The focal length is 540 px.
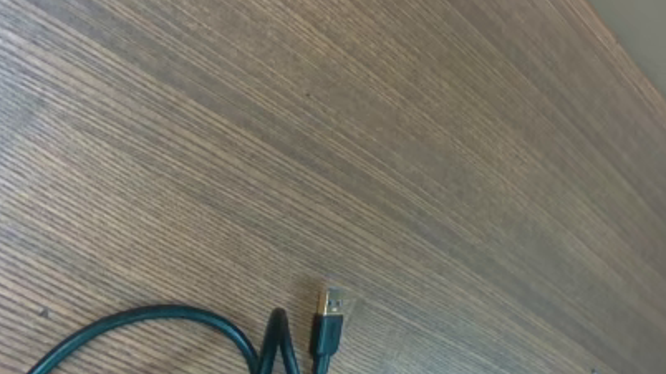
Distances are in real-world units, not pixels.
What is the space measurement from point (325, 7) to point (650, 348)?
0.345 metres

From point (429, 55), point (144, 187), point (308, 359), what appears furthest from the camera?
point (429, 55)

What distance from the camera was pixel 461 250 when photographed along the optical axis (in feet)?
1.013

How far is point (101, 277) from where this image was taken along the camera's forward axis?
21.1 cm

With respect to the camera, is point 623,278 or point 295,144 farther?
point 623,278

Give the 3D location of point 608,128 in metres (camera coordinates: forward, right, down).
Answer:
(0.397, 0.205, -0.043)

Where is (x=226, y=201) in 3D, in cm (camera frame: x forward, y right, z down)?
(24.1, -4.7, 0.7)

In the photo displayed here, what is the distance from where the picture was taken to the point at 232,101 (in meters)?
0.249

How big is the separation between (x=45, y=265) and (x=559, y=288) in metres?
0.299

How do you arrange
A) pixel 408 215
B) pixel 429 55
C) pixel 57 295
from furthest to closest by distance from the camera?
pixel 429 55 > pixel 408 215 > pixel 57 295

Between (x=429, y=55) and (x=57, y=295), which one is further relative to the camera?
(x=429, y=55)

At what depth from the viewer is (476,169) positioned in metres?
0.322

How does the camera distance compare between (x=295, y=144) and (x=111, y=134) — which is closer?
(x=111, y=134)

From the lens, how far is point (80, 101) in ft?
0.710

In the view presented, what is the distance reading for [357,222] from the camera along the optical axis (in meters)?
0.275

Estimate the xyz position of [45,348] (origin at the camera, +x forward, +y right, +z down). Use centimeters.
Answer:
(19.8, -10.7, 6.0)

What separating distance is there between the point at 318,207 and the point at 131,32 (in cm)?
11.2

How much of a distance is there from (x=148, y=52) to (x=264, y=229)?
91 mm

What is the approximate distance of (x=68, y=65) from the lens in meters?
0.216

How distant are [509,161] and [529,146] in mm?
22

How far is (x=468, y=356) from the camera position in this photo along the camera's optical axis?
30.1 cm

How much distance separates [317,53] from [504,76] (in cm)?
13.5

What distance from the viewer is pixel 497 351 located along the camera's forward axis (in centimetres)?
31.4
